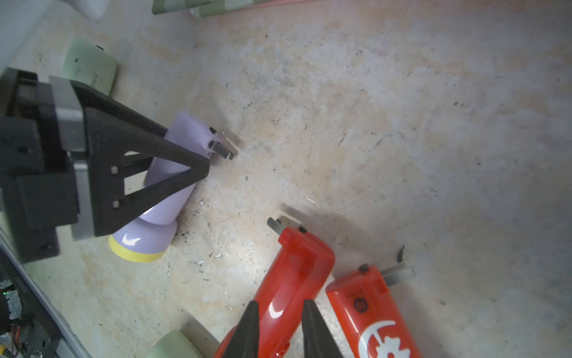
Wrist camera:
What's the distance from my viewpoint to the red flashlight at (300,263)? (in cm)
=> 12.5
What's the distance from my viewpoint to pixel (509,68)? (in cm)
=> 11.3
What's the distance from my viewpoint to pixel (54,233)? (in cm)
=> 9.3
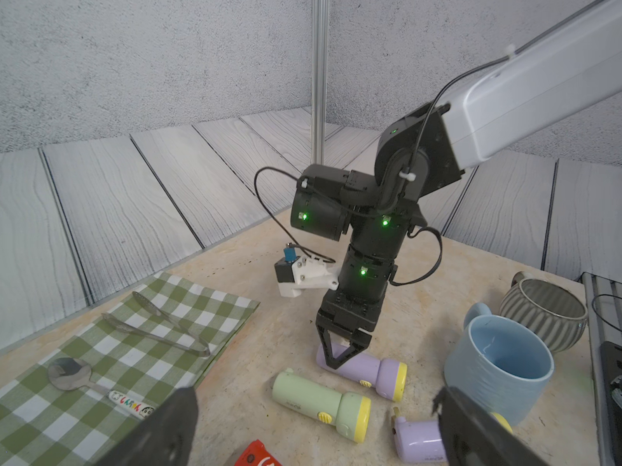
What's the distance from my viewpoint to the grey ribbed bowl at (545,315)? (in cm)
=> 36.7
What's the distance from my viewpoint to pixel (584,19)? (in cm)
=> 18.5
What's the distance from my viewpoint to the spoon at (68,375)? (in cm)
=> 32.1
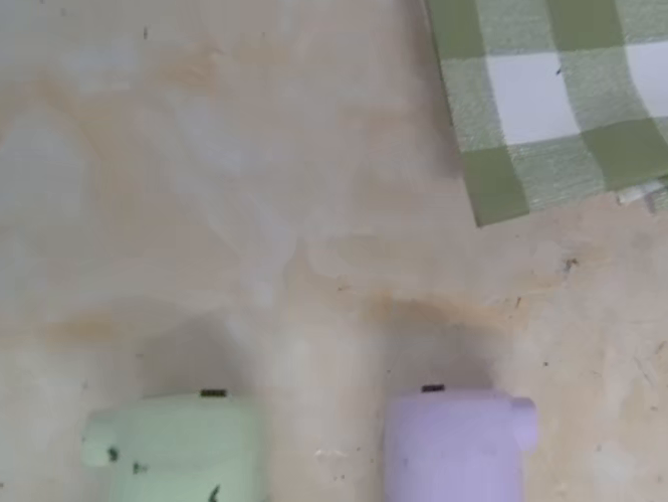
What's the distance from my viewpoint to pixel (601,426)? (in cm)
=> 19.2
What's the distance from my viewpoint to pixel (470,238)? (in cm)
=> 19.6
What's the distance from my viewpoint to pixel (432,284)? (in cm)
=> 19.5
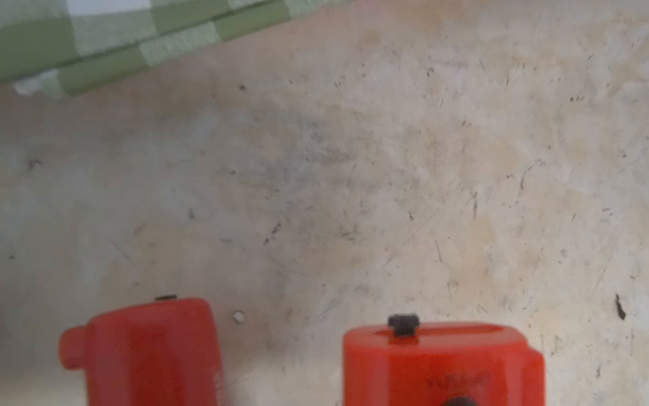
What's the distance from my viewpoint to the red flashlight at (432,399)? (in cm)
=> 6.2
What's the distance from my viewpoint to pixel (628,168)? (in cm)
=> 17.2
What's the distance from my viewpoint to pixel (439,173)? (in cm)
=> 17.0
